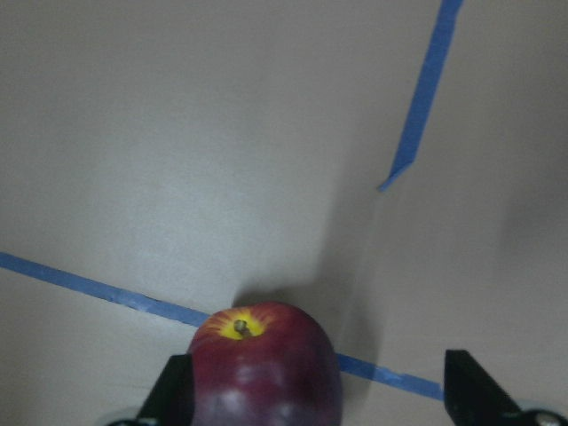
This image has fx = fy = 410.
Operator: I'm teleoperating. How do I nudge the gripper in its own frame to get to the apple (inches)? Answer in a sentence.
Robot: Using the gripper's own axes, the move from the fingertips to the apple is 0.8 in left, 0.4 in down and 0.5 in forward.
